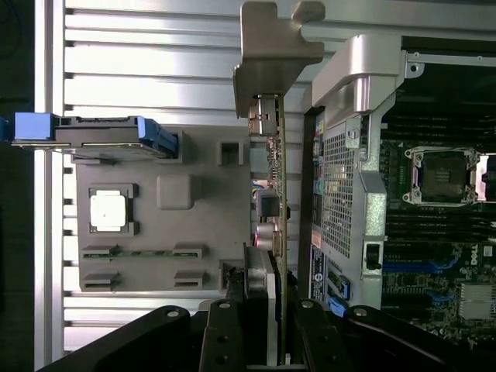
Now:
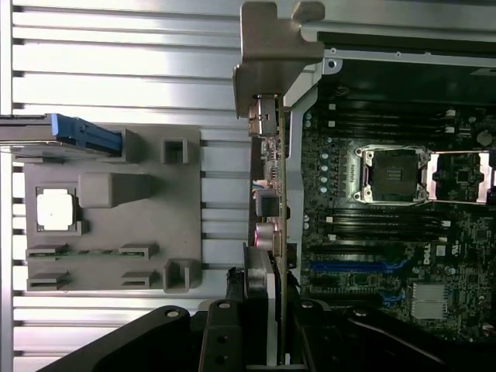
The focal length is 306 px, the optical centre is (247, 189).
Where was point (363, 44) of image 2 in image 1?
[446, 48]
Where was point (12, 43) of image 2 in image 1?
[65, 45]
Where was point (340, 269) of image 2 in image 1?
[389, 269]
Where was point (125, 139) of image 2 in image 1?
[181, 141]
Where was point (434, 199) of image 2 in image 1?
[483, 200]
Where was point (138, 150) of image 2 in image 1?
[190, 152]
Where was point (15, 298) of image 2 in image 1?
[65, 299]
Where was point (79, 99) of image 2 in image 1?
[129, 101]
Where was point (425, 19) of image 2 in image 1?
[472, 21]
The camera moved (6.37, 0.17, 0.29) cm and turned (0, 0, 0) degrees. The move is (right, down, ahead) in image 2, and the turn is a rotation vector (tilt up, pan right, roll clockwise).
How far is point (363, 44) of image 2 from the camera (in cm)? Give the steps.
Match in image 1: (446, 48)
Lens distortion: small
With the camera's turn undone = (446, 48) rotated by (0, 0, 0) degrees = (446, 48)
Parallax in x = 446 - 363 = 83 px
Pixels from centre = 446 - 247 = 199 px
Depth = (focal length * move right - pixels from centre * move ahead) / parallax = (306 * 6.37 - 199 * 0.29) / 83 = (1949.22 - 57.71) / 83 = 1891.51 / 83 = 22.8 cm
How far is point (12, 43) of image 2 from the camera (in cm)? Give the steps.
Match in image 1: (65, 45)
Lens distortion: small
With the camera's turn undone = (65, 45) rotated by (0, 0, 0) degrees = (65, 45)
Parallax in x = 65 - 12 = 53 px
Pixels from centre = 65 - 247 = -182 px
Depth = (focal length * move right - pixels from centre * move ahead) / parallax = (306 * 6.37 - (-182) * 0.29) / 53 = (1949.22 - (-52.78)) / 53 = 2002 / 53 = 37.8 cm
